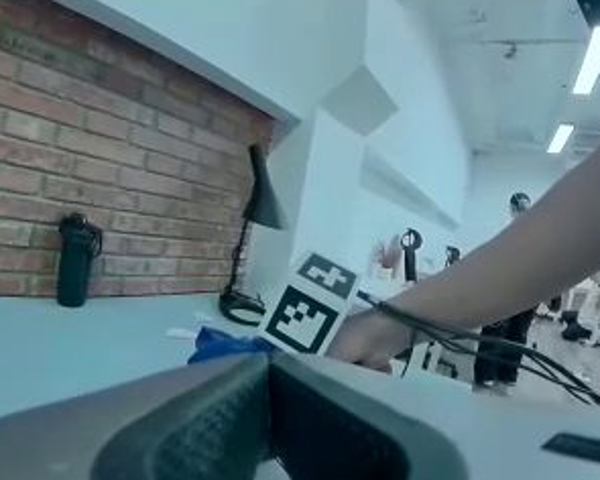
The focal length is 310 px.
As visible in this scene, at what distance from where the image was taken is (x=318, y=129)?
107.9cm

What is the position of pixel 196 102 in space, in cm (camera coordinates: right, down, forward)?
(-30.9, -40.9, 82.8)

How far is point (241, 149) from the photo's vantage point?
3.338 feet

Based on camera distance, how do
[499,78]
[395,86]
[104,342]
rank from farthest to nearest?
[499,78]
[395,86]
[104,342]

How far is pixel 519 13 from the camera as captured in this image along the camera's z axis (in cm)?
199.3

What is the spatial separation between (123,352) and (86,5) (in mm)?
710

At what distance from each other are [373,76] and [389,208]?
1.60 meters

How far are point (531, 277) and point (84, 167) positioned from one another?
839mm

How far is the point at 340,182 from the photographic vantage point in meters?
1.25

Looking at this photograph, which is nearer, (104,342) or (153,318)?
(104,342)

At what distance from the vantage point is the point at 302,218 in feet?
3.56

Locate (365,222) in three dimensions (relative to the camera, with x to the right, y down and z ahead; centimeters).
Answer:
(47.4, -12.1, 222.2)

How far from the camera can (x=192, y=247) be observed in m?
0.93

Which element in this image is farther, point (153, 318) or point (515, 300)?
point (153, 318)

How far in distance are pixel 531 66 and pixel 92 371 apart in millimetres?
4208

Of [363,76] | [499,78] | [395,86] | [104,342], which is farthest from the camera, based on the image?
[499,78]

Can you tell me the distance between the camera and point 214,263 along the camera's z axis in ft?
3.36

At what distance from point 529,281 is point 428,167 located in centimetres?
260.1

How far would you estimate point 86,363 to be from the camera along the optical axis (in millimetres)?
438

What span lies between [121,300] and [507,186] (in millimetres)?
5543

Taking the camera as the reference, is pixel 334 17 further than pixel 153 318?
Yes

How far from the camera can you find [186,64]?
688mm

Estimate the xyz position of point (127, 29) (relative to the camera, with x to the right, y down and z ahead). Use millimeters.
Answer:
(-388, -470, 531)
